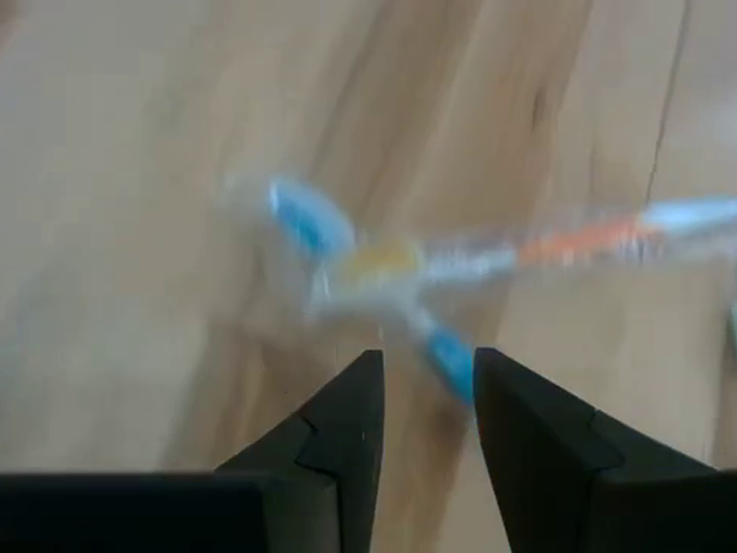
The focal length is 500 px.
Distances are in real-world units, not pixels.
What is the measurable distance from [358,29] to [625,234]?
124 mm

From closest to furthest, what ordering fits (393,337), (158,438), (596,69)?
(158,438) → (393,337) → (596,69)

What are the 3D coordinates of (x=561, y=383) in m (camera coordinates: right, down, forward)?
(0.064, 0.035, 0.161)

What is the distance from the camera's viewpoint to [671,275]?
0.182 metres

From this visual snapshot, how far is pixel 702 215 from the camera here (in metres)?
0.192

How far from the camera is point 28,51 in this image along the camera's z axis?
15.3cm

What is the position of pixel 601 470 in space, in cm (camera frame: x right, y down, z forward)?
(2.7, 2.3, 5.7)

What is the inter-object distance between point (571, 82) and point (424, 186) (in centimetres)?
8.3

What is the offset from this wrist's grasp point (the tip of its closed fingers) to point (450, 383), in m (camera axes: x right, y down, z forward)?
(0.011, 0.013, 0.044)

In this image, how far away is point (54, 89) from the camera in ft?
0.496

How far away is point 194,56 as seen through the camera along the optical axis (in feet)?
0.538

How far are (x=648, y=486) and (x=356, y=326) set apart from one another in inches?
4.32

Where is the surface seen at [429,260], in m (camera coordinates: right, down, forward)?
(0.020, -0.005, 0.162)

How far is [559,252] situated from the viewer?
17.4 cm

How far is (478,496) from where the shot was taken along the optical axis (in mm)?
146

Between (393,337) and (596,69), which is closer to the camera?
(393,337)

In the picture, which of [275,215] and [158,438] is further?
[275,215]

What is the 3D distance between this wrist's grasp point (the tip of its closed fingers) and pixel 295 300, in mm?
56

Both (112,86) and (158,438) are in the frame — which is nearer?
(158,438)

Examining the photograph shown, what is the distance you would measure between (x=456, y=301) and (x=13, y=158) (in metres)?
0.137

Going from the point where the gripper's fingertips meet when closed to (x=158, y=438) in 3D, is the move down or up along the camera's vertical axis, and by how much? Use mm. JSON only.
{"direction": "down", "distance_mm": 23}

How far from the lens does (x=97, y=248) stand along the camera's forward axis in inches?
5.59

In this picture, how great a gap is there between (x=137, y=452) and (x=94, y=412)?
0.050ft

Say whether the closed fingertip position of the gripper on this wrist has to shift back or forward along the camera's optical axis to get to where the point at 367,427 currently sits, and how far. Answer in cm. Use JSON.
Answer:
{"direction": "back", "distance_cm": 3.5}

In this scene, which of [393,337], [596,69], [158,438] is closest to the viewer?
[158,438]

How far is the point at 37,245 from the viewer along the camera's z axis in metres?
0.139

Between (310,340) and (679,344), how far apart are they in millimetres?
133
